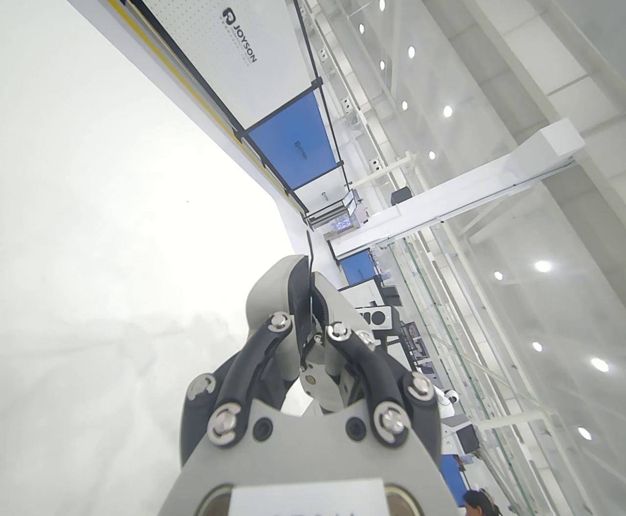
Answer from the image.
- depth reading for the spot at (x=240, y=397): 6.9 cm
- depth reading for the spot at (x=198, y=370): 23.6 cm
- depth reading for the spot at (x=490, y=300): 409.6 cm
